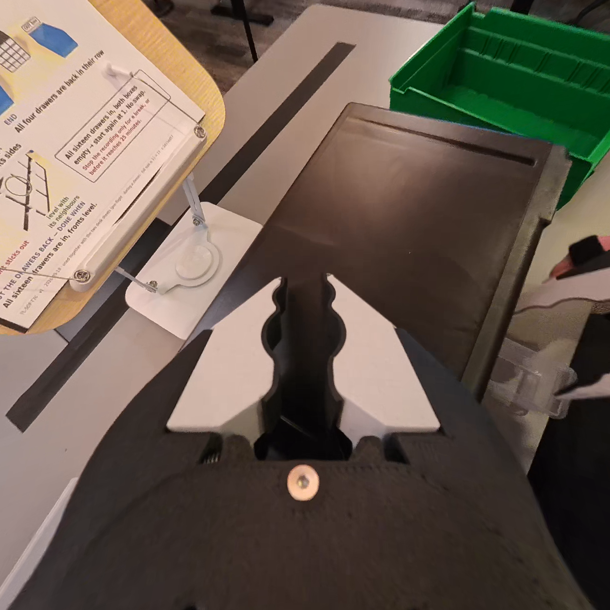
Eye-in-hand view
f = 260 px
Depth estimate for point (x=592, y=262), please. Answer: 21.4 cm.
Looking at this photo, what's the depth of point (x=472, y=357)? Answer: 13.4 cm.
Say the depth of point (x=127, y=229). Answer: 24.8 cm.
distance camera point (x=541, y=388) Answer: 30.8 cm.
What's the camera depth reading for point (x=43, y=346)? Answer: 42.0 cm.
